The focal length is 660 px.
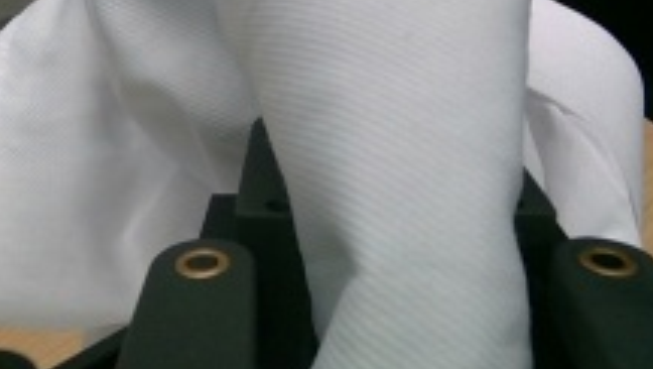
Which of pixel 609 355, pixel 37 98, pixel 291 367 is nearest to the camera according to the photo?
pixel 609 355

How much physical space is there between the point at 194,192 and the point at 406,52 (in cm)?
5.7

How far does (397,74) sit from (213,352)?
33mm

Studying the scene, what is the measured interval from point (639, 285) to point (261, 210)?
0.140 ft

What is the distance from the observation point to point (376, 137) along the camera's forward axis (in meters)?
0.069

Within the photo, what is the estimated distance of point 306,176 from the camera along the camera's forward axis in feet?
0.240

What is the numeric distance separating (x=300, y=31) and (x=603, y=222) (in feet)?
0.229

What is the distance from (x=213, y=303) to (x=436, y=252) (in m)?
0.024

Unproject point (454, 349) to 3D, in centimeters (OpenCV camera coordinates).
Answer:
(1.3, 1.6, 6.8)

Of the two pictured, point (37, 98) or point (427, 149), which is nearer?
point (427, 149)

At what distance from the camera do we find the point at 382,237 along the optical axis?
6.9 cm

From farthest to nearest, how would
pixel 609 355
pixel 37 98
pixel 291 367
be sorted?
pixel 37 98
pixel 291 367
pixel 609 355

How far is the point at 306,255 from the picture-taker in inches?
3.07

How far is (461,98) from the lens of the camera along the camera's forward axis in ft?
0.231

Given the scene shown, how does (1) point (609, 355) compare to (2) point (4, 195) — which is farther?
(2) point (4, 195)

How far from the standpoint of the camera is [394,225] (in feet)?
0.227

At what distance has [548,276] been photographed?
0.077 metres

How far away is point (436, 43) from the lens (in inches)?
2.74

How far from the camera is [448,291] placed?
6.9cm

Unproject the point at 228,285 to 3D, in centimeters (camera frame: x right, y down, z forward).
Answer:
(-1.1, 1.1, 7.1)

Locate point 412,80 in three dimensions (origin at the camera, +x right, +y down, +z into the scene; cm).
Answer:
(0.9, -1.1, 6.9)
